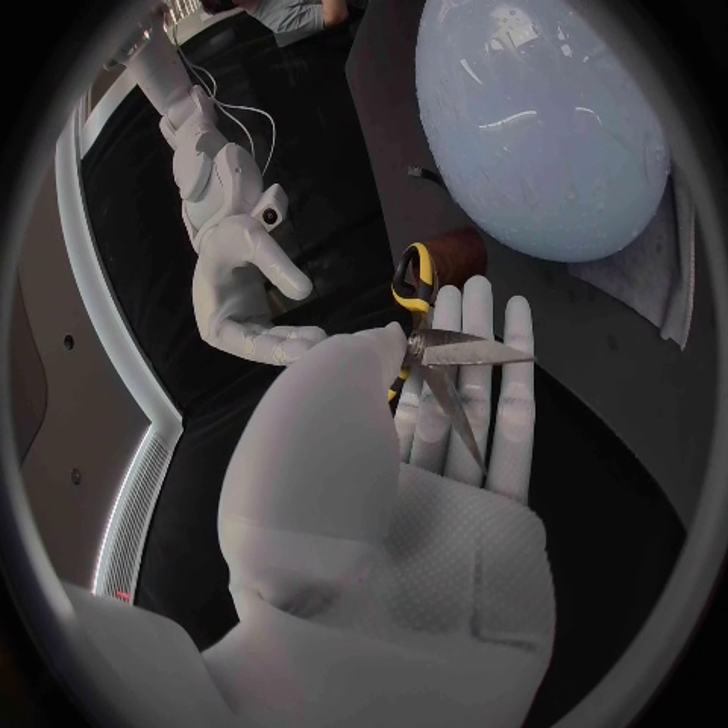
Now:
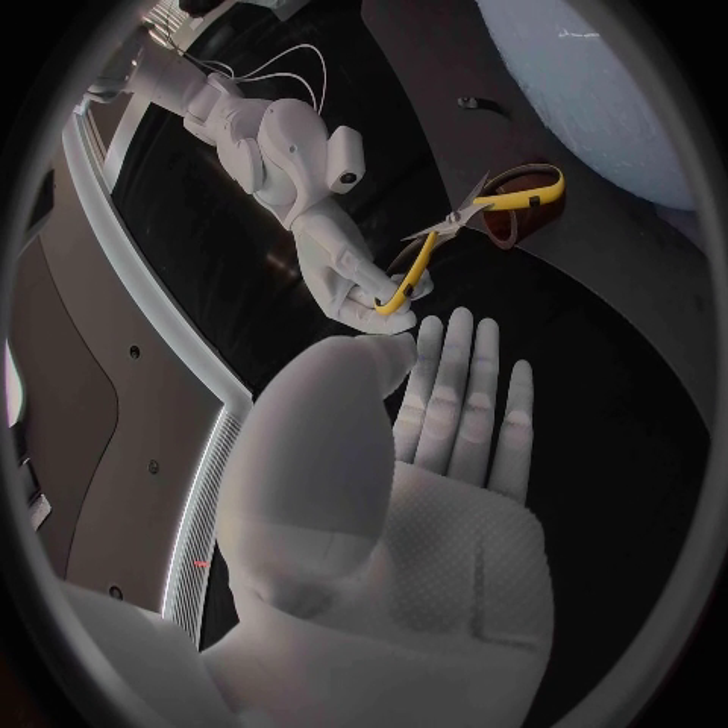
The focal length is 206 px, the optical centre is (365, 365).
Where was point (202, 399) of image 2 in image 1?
[130, 412]
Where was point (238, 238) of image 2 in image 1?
[189, 250]
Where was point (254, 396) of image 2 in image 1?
[184, 418]
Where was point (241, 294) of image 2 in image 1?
[183, 309]
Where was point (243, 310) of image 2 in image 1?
[182, 325]
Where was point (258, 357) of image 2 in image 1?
[192, 378]
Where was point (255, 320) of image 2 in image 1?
[193, 339]
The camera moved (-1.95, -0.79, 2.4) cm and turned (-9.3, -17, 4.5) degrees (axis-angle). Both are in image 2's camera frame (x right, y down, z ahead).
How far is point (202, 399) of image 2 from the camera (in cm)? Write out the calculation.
Match in image 1: (130, 412)
Lens distortion: too large to triangulate
Estimated depth ≈ 111.4 cm
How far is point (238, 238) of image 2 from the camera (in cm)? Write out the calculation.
Match in image 1: (189, 250)
Lens distortion: too large to triangulate
Estimated depth ≈ 95.0 cm
